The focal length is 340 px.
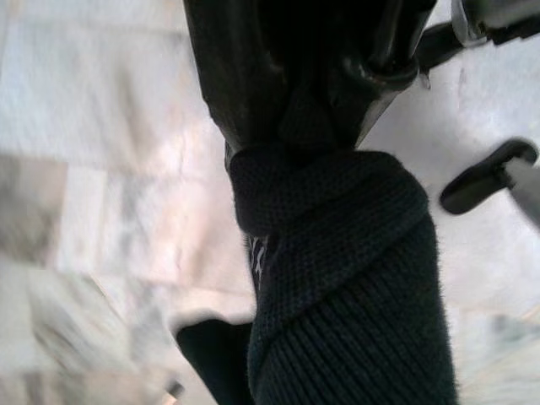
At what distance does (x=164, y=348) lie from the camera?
0.872 metres

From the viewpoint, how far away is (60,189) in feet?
2.656

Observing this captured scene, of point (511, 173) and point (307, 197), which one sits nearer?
point (307, 197)

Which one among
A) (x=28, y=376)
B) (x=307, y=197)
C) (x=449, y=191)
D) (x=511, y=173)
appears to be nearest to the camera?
(x=307, y=197)

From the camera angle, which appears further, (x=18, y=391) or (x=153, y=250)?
(x=18, y=391)

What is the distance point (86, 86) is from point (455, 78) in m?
0.750

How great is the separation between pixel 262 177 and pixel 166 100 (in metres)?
0.719

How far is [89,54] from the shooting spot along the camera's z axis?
71.5cm

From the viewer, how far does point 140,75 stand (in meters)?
0.708

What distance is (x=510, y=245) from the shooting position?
663 millimetres

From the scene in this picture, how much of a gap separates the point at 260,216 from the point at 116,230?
831 mm

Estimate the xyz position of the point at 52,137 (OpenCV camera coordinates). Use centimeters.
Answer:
(-50.3, -16.8, 77.8)

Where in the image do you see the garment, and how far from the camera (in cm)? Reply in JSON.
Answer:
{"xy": [346, 279], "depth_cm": 5.5}

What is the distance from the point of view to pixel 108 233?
0.814m

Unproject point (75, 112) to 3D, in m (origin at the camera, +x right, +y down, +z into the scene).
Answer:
(-0.436, -0.218, 0.752)

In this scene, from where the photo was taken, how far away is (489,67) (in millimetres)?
594

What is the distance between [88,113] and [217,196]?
0.344 m

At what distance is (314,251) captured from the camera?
57mm
